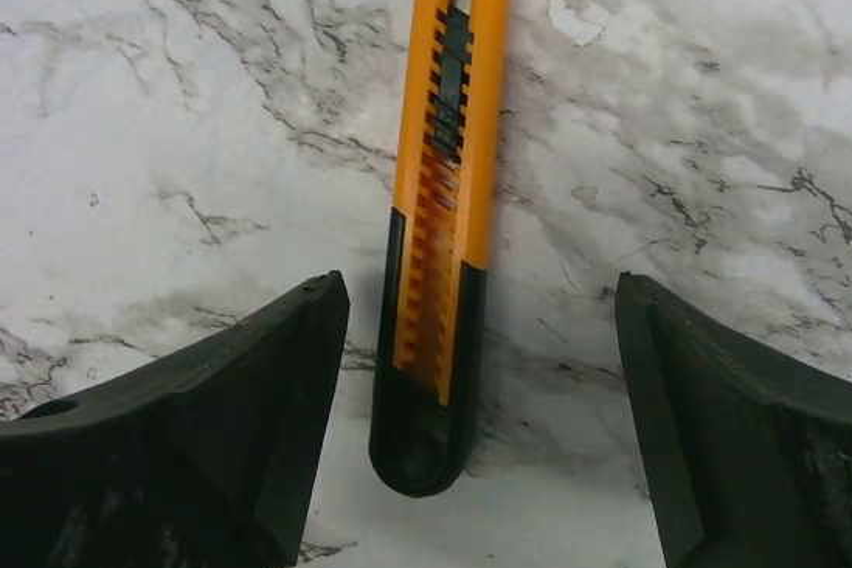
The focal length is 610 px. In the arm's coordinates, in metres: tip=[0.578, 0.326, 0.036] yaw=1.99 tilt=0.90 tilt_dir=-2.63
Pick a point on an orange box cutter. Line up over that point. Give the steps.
Orange box cutter: pixel (426, 391)
Going straight down, the gripper lands at: (477, 290)
Gap right in the picture ≈ -0.012 m
Gap up in the picture ≈ -0.024 m
Picture right, in the arm's axes = (cos(yaw), sin(yaw)) = (cos(1.99), sin(1.99)) = (-0.407, 0.913)
Picture up, in the arm's axes = (-sin(yaw), cos(yaw)) = (-0.913, -0.407)
Move = gap right · picture right + gap up · picture up = -0.012 · (-0.407, 0.913) + (-0.024) · (-0.913, -0.407) = (0.027, -0.001) m
Goal = tip + move = (0.578, 0.326) + (0.027, -0.001) = (0.605, 0.325) m
Distance to move = √(0.027² + (-0.001)²) = 0.027 m
Lined up to begin with (within 0.02 m)? 0.027 ≥ 0.02, so no
